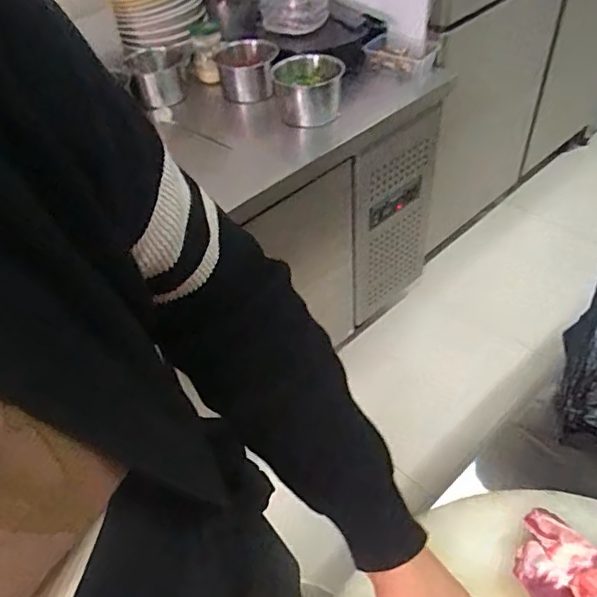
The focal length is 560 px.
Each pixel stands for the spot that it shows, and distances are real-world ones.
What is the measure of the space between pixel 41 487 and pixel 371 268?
4.430ft

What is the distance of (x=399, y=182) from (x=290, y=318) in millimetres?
1065

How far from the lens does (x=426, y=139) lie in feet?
4.45

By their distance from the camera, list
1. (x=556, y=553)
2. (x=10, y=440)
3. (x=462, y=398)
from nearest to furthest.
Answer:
(x=10, y=440), (x=556, y=553), (x=462, y=398)

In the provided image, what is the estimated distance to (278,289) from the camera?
412 mm

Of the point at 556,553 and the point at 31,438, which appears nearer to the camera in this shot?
the point at 31,438

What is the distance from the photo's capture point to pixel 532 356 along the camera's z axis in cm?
164.8

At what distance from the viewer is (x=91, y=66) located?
297 mm

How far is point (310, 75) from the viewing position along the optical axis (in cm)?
127.7

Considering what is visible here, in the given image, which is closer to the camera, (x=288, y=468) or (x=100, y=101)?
(x=100, y=101)

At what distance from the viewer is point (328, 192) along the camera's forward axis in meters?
1.34

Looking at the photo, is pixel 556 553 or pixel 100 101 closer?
pixel 100 101

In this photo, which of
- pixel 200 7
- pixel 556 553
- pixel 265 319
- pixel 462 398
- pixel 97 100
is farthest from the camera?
pixel 462 398

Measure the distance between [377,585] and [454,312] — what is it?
1490 mm

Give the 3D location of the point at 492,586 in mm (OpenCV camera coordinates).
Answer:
(180, 267, 506)

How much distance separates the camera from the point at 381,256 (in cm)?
155.2

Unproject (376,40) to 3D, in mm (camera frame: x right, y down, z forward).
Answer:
(196, -645, 1422)

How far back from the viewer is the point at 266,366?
1.405 feet

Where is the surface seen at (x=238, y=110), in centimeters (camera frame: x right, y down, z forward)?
(-14.7, -46.1, 138.9)

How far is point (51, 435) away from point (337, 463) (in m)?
0.25

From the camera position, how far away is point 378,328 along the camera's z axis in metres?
1.85

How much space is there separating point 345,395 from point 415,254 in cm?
130.8

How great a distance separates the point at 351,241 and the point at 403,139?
0.878 ft
